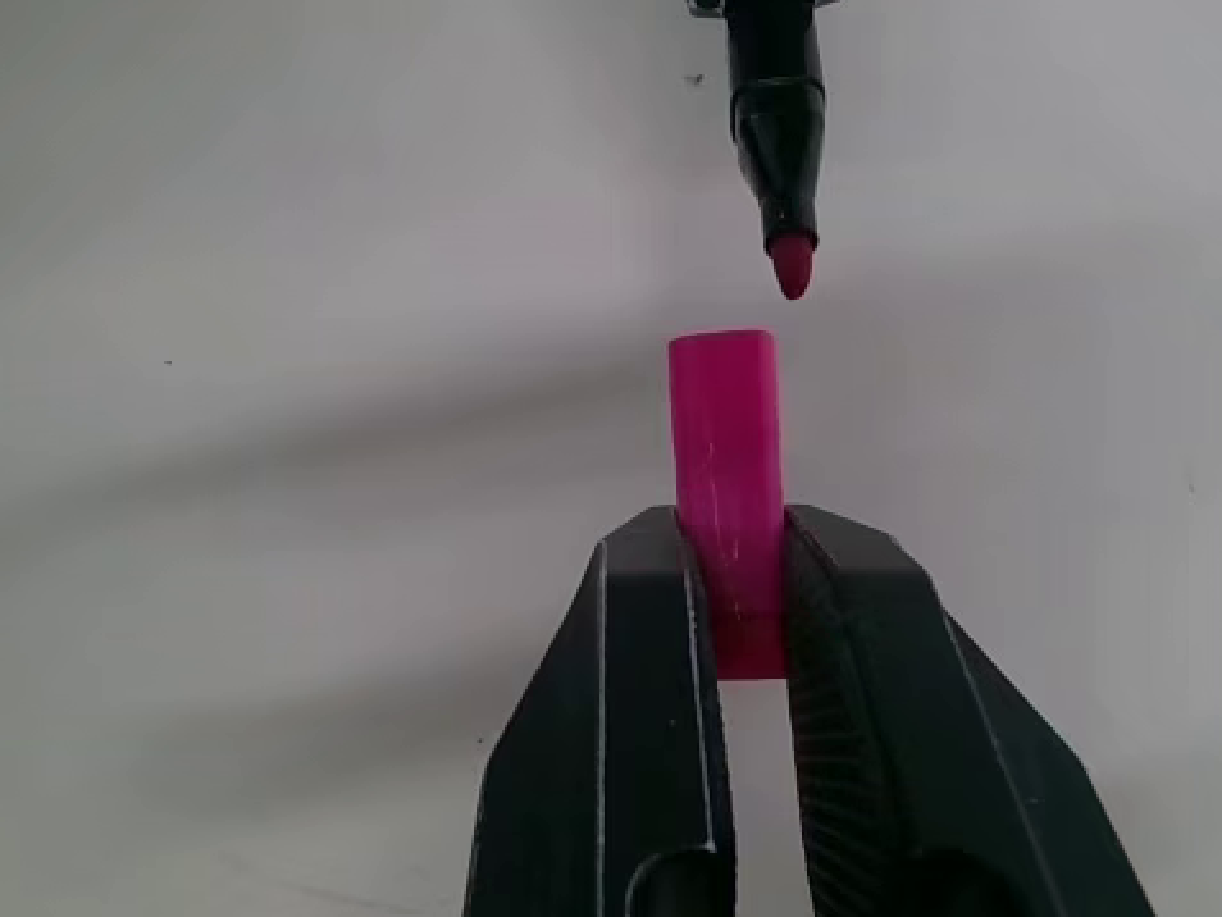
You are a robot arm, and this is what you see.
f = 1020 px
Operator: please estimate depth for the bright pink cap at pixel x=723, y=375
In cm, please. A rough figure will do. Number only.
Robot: 10
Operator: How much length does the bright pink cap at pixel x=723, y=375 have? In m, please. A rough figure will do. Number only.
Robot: 0.03
